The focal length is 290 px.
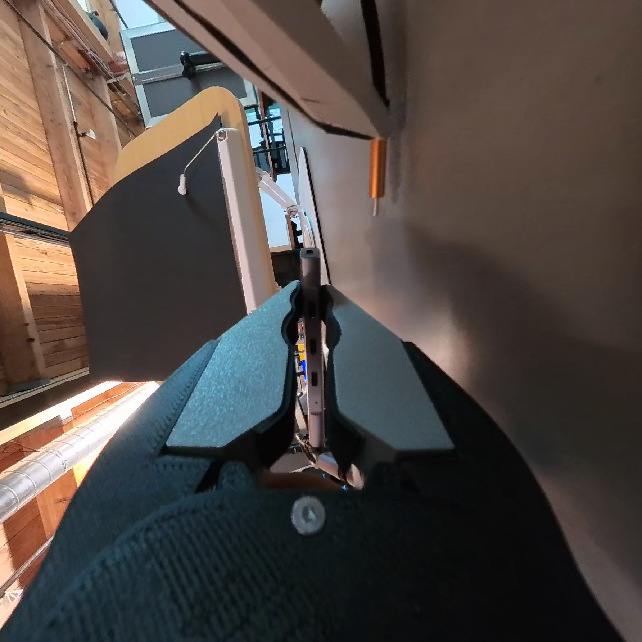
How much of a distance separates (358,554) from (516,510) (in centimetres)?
3.2

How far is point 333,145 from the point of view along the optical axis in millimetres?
215

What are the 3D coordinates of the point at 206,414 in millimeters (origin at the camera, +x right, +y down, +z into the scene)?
(-29, 23, 71)

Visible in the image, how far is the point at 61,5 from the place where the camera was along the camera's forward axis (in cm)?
358.9

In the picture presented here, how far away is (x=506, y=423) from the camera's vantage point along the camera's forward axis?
0.272 ft

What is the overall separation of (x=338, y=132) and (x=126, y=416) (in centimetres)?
354.3

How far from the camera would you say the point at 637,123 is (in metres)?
0.041

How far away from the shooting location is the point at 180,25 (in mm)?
104

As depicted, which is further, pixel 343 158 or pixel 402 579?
pixel 343 158

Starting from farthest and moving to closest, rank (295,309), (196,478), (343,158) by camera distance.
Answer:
(343,158) > (295,309) > (196,478)

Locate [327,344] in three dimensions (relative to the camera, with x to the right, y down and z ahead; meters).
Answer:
(0.002, 0.009, 0.110)

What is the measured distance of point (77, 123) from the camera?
4.149m

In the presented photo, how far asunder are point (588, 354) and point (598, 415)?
12 mm

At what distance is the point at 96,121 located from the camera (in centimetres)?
463.3

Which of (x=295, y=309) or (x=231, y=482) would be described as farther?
(x=295, y=309)

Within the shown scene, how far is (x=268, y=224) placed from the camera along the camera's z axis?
12.162 ft

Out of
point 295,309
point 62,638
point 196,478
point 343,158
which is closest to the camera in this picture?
point 62,638

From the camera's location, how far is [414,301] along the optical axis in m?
0.127

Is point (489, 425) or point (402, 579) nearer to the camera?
point (402, 579)

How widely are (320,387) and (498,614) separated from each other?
4.18 inches

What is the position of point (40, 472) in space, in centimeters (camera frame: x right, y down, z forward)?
(-189.9, 101.4, 192.0)

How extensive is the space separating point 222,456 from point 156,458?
0.014 metres

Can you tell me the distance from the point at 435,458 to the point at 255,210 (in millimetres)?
298
